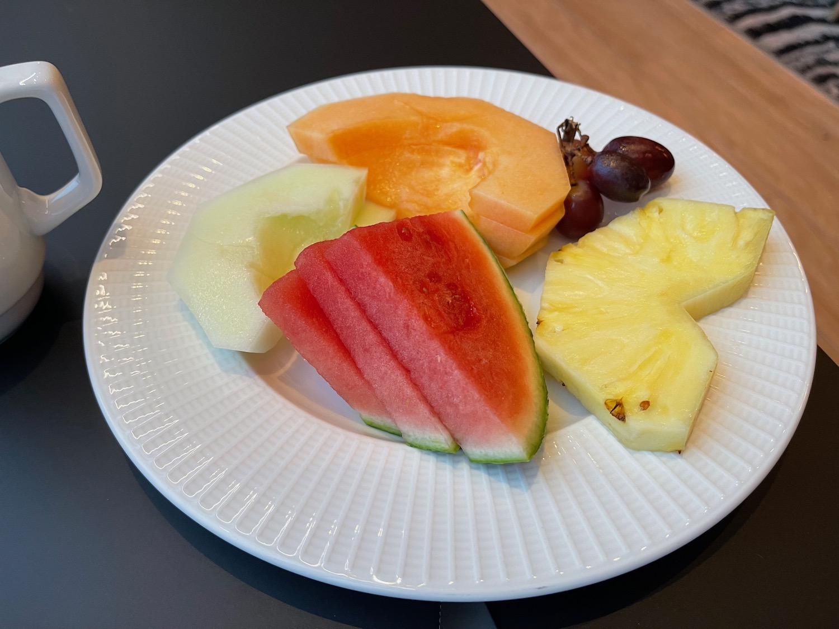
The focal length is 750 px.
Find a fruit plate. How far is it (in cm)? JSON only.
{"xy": [386, 485], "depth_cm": 24.0}
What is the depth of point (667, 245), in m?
0.288
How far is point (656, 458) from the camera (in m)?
0.243
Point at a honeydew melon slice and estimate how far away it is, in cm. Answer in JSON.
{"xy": [259, 246], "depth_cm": 29.4}
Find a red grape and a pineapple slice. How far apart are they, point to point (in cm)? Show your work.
Red grape: at (646, 156), depth ≈ 31.4 cm
Pineapple slice: at (645, 312), depth ≈ 26.5 cm
Difference in the image plane ≈ 6.7 cm
Depth difference = 31.4 − 26.5 = 4.9 cm
Distance = √(difference in the image plane² + depth difference²) = √(6.7² + 4.9²) = 8.3 cm
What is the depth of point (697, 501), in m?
0.229
